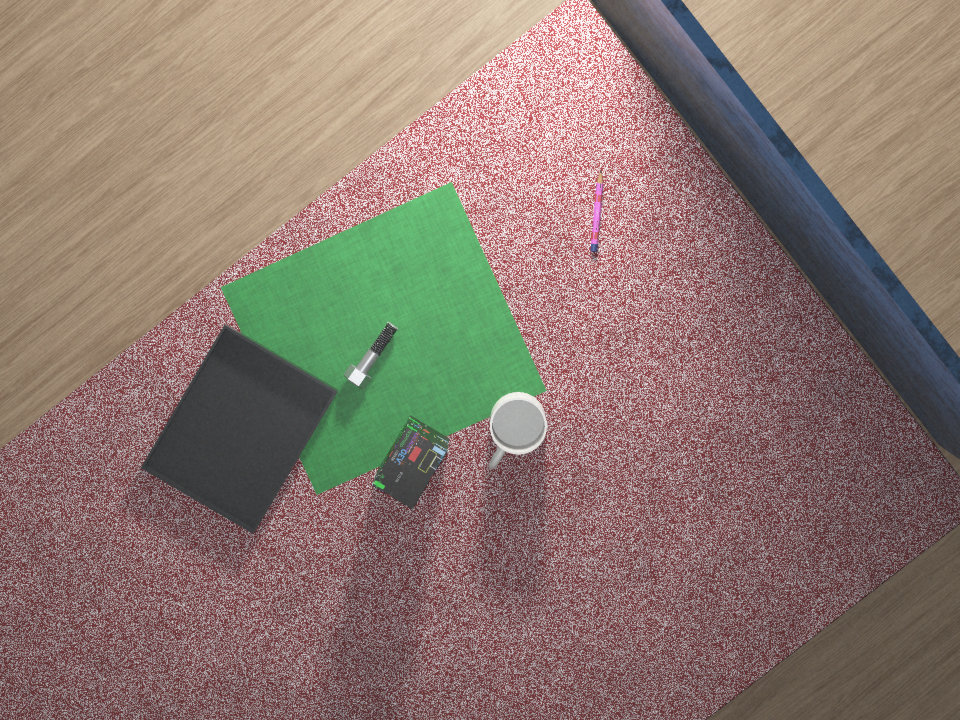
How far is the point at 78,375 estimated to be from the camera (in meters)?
4.613

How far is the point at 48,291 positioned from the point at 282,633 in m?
0.905

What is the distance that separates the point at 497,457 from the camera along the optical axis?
3891mm

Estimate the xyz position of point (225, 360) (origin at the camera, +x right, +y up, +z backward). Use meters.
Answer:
(-0.362, -0.001, -3.955)

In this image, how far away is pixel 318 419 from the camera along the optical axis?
393.9 cm

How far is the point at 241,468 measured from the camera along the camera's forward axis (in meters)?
3.967

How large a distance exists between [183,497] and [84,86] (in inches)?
35.89

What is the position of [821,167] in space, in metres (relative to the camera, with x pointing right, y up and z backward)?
(0.562, 0.317, -4.577)

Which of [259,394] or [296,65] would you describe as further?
[296,65]

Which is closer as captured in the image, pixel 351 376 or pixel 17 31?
pixel 351 376

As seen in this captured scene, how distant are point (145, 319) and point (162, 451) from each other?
26.64 inches

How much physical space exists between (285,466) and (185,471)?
0.469 ft

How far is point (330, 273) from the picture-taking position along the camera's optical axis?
3.947 m

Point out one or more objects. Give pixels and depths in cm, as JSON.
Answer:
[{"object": "mug", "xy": [516, 425], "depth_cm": 395.8}, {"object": "pencil", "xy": [597, 214], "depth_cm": 392.9}]

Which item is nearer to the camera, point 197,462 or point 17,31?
point 197,462

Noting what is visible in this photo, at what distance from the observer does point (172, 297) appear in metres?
4.602

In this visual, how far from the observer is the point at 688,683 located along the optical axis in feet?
13.091

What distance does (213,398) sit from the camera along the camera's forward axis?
12.990 ft
